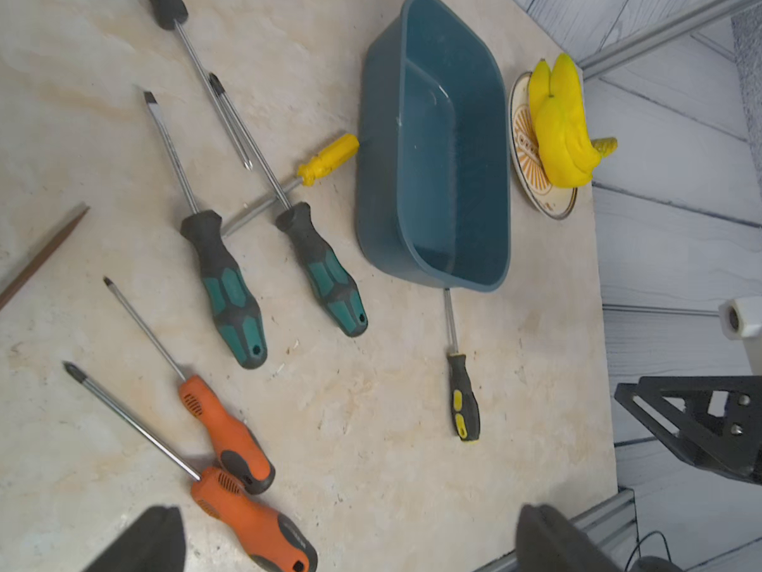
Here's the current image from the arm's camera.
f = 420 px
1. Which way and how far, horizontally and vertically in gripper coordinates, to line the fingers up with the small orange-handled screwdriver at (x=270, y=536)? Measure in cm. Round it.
4 cm to the left, 17 cm down
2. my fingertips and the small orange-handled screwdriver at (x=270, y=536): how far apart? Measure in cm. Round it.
about 20 cm
